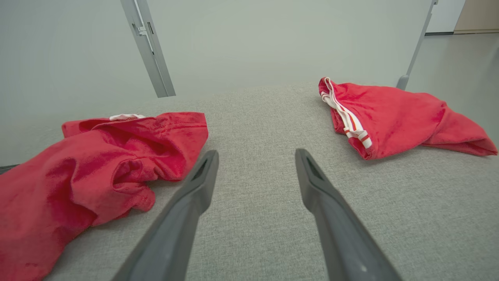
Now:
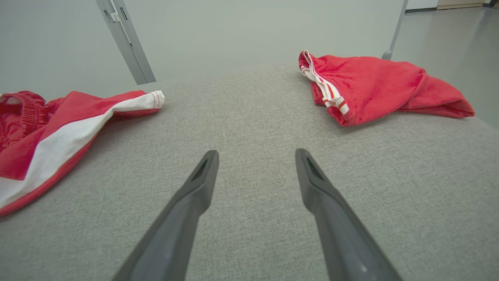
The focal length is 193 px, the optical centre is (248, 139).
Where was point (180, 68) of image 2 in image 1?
[198, 82]
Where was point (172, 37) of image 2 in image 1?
[194, 53]
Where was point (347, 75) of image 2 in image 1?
[368, 105]
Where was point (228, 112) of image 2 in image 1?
[248, 134]
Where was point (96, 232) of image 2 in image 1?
[117, 249]
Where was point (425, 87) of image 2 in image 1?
[448, 123]
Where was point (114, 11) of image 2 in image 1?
[141, 24]
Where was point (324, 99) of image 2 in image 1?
[345, 129]
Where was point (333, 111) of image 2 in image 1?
[355, 142]
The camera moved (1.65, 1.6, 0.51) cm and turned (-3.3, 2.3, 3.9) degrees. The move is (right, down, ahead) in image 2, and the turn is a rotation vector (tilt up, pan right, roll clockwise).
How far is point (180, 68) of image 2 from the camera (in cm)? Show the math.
Match in image 1: (198, 82)
Lens distortion: small
Without the rotation = (198, 82) rotated by (3.3, -2.3, -3.9) degrees = (184, 73)
Disparity in y = 73 − 68 = 5 px, too small to triangulate
Depth ≈ 71.3 cm
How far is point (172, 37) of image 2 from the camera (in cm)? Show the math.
Match in image 1: (194, 53)
Lens distortion: small
Without the rotation = (194, 53) rotated by (3.3, -2.3, -3.9) degrees = (178, 42)
Disparity in x = 178 − 172 = 6 px, too small to triangulate
Depth ≈ 64.5 cm
